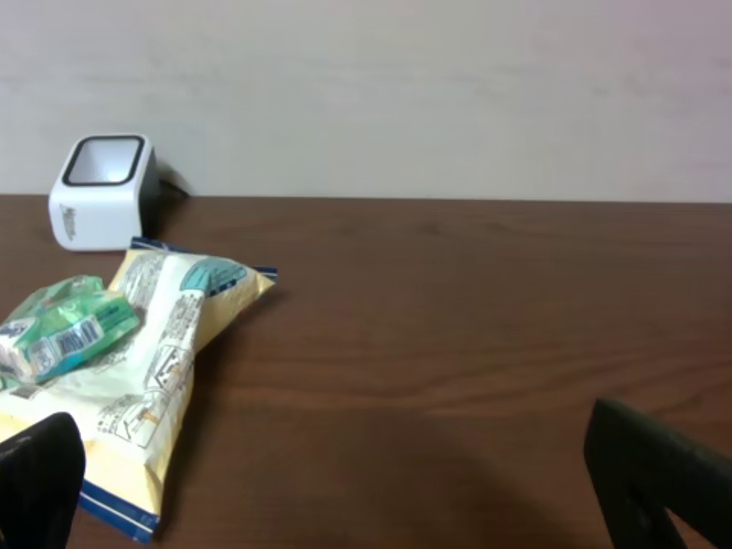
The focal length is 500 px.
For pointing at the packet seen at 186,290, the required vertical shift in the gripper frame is down.
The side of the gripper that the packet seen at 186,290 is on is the left.
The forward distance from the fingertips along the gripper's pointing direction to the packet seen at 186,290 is 22.0 cm.
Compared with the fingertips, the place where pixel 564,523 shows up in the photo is lower.
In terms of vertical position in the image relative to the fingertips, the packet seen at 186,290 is further up.
